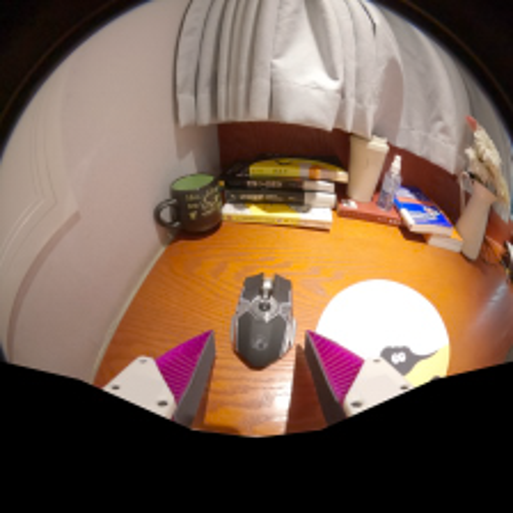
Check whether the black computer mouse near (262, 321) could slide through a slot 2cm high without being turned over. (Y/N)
N

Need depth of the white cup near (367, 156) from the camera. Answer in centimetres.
33.4cm

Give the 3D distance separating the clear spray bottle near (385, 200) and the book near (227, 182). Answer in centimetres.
35.5cm

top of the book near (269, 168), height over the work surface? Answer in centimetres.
9.7cm

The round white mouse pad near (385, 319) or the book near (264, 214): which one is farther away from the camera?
the book

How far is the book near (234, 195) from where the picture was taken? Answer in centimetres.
39.6cm

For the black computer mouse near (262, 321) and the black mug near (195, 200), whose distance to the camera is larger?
the black mug

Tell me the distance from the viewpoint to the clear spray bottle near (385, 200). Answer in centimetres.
37.3cm

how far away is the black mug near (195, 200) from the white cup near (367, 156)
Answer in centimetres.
35.2cm

